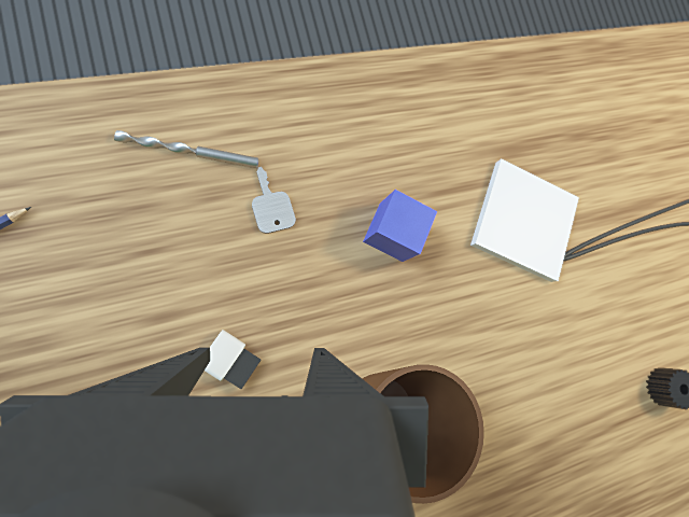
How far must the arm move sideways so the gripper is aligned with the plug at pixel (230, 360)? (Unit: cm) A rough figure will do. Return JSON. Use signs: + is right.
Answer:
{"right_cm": -4}
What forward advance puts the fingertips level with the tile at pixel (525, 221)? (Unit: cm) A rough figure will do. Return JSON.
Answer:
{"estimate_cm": 19}
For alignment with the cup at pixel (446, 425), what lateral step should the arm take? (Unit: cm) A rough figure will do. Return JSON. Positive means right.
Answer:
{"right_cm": 10}
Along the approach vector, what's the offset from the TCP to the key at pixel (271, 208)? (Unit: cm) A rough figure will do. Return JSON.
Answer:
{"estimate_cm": 15}
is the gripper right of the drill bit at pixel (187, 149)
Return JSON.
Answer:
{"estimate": true}
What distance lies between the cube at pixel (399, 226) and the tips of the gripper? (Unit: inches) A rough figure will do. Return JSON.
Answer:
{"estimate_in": 6}
